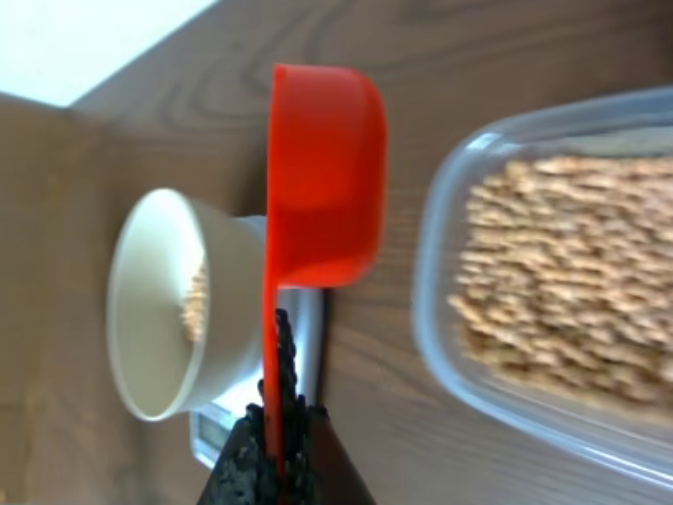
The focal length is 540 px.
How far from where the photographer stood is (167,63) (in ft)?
2.142

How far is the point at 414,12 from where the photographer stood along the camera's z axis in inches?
14.05

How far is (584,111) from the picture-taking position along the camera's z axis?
0.199 meters

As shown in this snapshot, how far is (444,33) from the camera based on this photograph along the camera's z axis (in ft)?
1.105

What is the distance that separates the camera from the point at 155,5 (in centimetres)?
58.7

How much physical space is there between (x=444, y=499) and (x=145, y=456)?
0.414 metres

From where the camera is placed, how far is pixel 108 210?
76.3 cm

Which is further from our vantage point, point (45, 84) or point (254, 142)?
point (45, 84)

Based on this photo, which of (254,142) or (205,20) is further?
(205,20)

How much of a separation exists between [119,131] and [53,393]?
0.493 metres

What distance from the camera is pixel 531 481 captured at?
27.0 cm

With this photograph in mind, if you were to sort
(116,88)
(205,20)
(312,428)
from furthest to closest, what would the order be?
(116,88) → (205,20) → (312,428)

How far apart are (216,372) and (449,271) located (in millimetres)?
173

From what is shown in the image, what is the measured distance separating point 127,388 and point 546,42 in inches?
14.30

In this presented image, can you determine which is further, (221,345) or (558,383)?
(221,345)

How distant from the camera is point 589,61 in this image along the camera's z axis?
0.892 feet

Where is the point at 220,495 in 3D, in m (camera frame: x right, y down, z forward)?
(-0.015, 0.031, 0.066)

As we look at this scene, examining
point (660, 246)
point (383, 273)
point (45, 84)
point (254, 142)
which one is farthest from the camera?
point (45, 84)

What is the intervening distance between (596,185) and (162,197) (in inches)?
11.16

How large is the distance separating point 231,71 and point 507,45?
11.94 inches

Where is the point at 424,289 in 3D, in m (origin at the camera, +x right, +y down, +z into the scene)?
(0.037, 0.016, 0.238)

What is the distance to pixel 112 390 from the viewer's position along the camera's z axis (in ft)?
2.249

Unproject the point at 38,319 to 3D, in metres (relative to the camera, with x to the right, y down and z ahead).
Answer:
(-0.602, 0.135, 1.012)
